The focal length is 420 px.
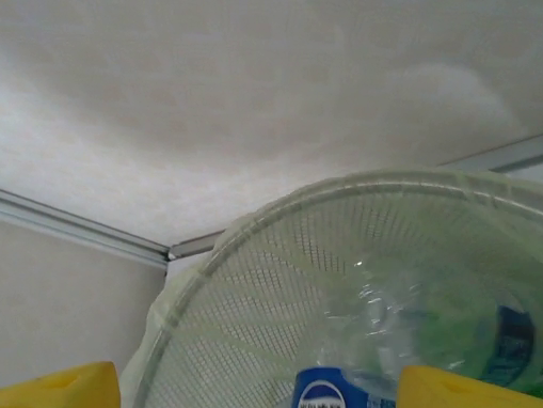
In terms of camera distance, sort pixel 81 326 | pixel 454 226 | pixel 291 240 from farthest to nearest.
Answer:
pixel 81 326
pixel 291 240
pixel 454 226

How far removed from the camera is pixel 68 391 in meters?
0.07

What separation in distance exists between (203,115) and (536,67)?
29.0 cm

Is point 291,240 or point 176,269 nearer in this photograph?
point 291,240

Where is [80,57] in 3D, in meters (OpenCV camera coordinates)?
(-0.163, -0.125, 0.356)

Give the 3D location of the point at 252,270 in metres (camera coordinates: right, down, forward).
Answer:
(-0.010, 0.035, 0.220)

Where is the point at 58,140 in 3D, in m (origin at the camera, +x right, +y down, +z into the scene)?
(-0.254, -0.075, 0.491)

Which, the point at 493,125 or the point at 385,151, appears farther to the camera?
the point at 385,151

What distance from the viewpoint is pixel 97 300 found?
76.2cm

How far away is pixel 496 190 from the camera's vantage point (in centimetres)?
12.7

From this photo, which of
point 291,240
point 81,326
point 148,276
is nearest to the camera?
point 291,240

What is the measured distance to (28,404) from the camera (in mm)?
68

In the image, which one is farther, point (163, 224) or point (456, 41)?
point (163, 224)

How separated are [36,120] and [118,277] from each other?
1.396 ft

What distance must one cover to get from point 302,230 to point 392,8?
0.620ft

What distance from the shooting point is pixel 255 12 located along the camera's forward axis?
306 millimetres

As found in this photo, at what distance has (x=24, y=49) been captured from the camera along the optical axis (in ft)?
1.16

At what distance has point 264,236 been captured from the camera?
20.5 centimetres

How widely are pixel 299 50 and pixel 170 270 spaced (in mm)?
569

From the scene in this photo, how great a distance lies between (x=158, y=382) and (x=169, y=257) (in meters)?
0.63

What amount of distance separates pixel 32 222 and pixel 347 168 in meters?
0.54

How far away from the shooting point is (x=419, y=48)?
0.33 m

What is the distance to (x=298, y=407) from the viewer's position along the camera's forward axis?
0.669 feet
